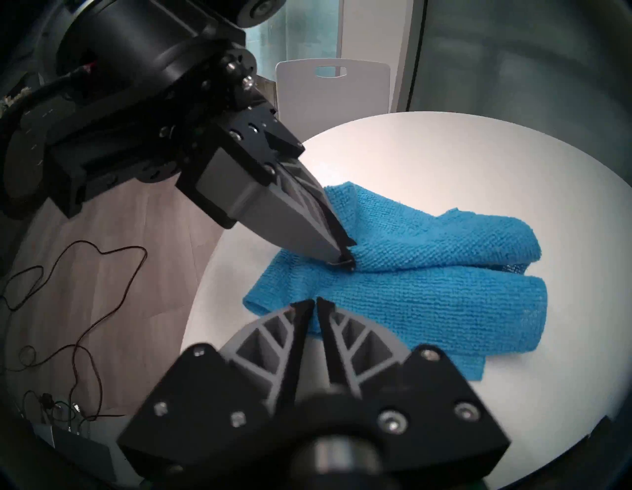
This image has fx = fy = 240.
<question>The spot at 480,341 is how far from the camera (cm)? Roughly is fine.</question>
<answer>10cm</answer>
<question>I want to know how far the spot at 155,82 is from the camera. Report lengths in cm. Roughly is fine.</question>
<answer>7cm</answer>
<question>The spot at 362,2 or the spot at 341,387: which one is farther away from the camera?</question>
<answer>the spot at 362,2</answer>
<question>Can you tell how far the spot at 408,243 is from the camera (cm)? Roughly is fine.</question>
<answer>13cm</answer>
